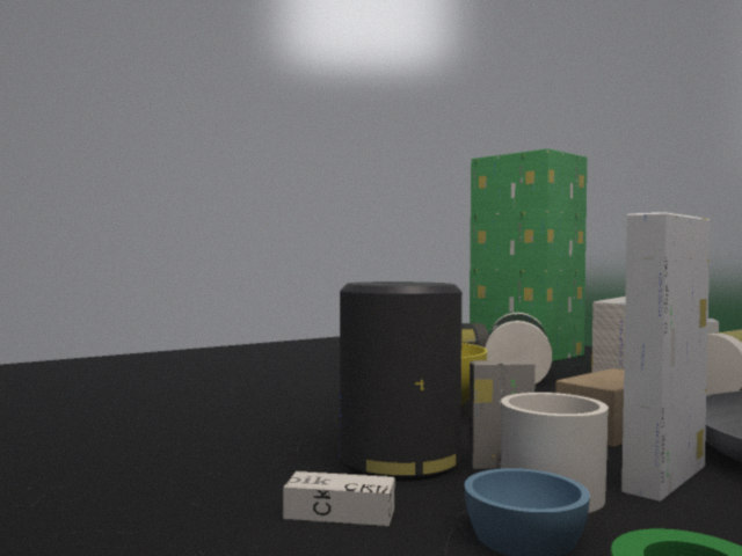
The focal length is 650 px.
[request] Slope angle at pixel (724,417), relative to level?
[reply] ~35°
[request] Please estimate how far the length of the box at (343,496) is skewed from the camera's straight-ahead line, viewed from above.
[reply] ~81°
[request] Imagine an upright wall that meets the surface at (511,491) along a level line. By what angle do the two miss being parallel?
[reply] ~13°
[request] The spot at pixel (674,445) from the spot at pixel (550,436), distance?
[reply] ~8 cm
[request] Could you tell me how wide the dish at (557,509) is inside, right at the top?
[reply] ~5 cm
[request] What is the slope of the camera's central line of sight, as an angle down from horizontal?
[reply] ~2°
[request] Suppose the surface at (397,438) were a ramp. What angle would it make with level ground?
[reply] ~90°
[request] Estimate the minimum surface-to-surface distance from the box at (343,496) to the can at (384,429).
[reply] ~4 cm
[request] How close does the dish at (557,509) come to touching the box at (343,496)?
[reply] ~3 cm
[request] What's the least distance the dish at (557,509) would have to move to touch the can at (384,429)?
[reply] ~5 cm
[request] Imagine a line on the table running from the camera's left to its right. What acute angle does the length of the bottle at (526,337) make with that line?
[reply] ~77°
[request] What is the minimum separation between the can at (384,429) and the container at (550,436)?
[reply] ~3 cm
